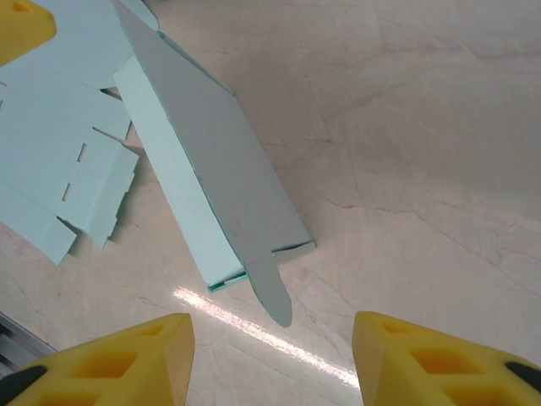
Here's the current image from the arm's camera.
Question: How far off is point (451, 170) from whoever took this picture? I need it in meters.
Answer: 0.233 m

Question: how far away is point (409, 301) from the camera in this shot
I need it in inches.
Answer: 9.3 in

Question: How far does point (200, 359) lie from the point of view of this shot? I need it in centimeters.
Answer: 28.7 cm

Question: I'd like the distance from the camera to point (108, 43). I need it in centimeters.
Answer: 34.0 cm

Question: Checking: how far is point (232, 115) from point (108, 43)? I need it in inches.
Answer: 7.6 in

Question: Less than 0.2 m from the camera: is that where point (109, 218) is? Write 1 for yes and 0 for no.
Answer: 0

